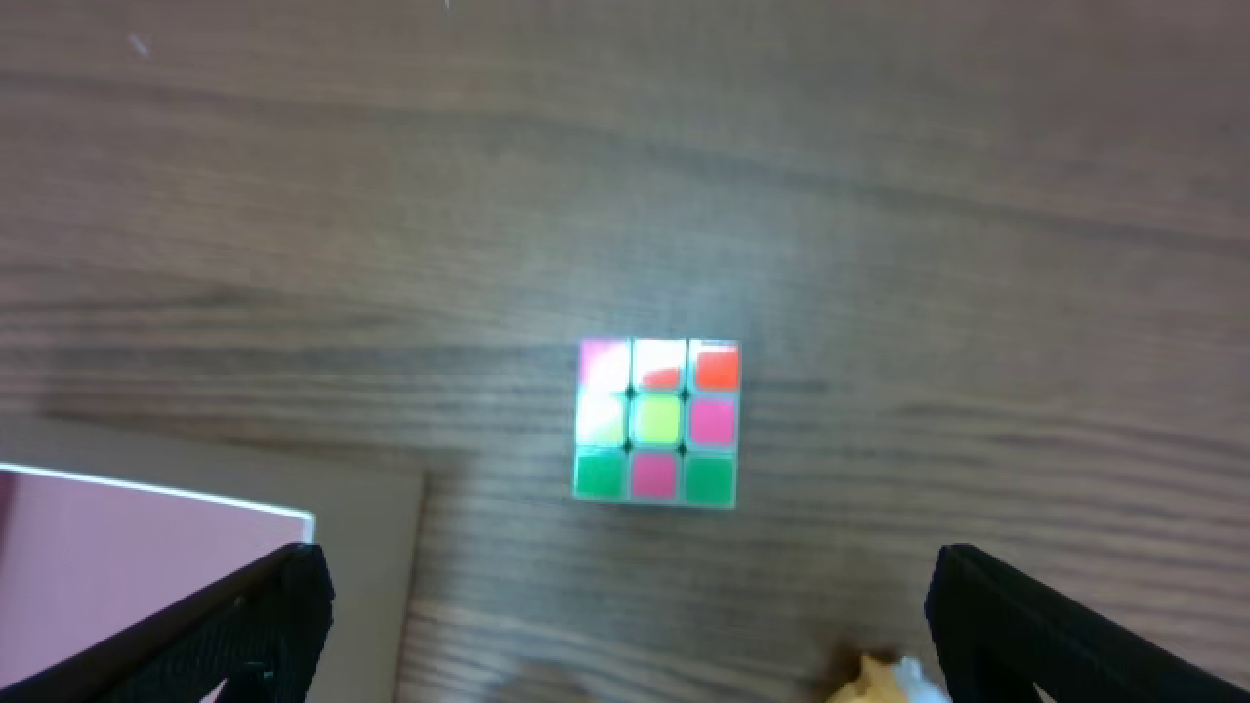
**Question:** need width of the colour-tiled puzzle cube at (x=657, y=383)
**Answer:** 5.4 centimetres.

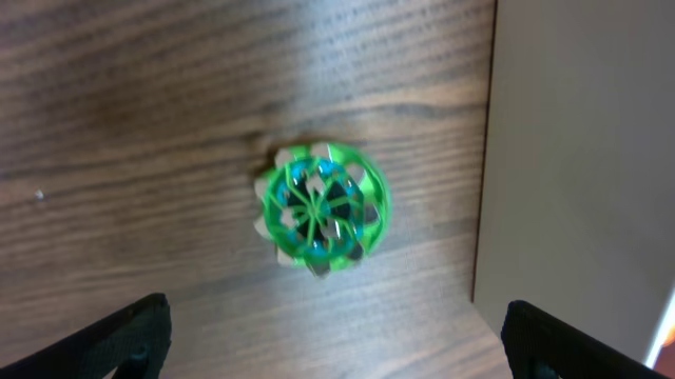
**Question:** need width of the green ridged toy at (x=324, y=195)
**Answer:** 4.9 centimetres.

